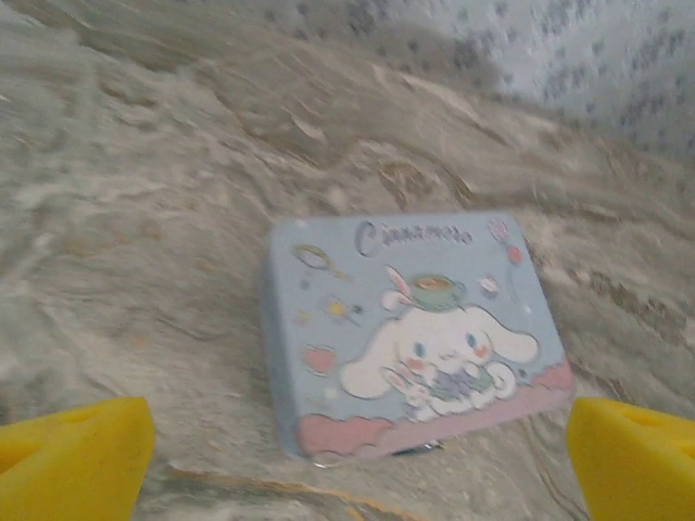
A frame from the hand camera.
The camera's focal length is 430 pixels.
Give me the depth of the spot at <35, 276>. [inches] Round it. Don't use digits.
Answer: Ten inches
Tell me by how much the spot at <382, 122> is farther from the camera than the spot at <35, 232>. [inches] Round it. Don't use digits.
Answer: Five inches
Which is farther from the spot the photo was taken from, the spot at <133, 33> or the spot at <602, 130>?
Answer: The spot at <602, 130>
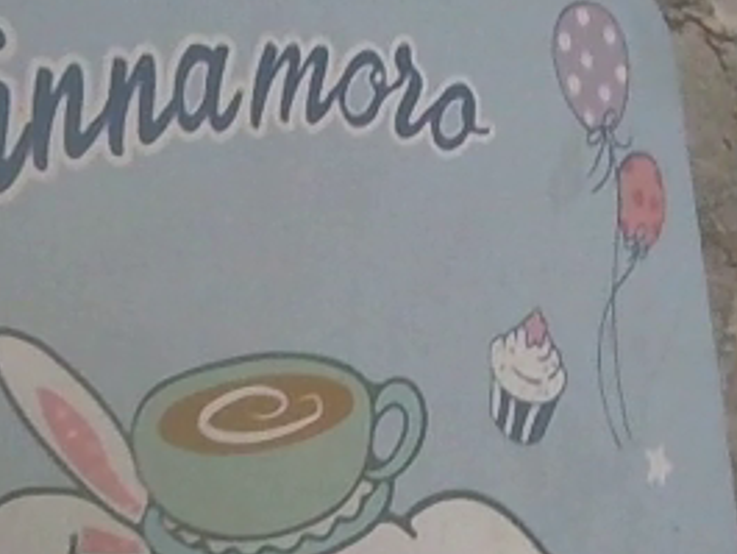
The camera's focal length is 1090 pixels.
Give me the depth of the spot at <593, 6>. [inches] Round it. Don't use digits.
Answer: Six inches
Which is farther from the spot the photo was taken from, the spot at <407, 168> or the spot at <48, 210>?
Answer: The spot at <407, 168>
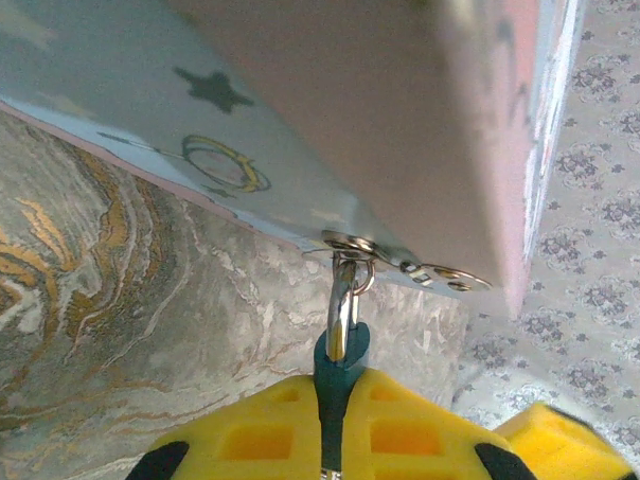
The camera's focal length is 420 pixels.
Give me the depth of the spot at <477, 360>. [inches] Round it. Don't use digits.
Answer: Twenty-three inches
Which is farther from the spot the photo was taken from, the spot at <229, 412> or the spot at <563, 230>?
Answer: The spot at <563, 230>
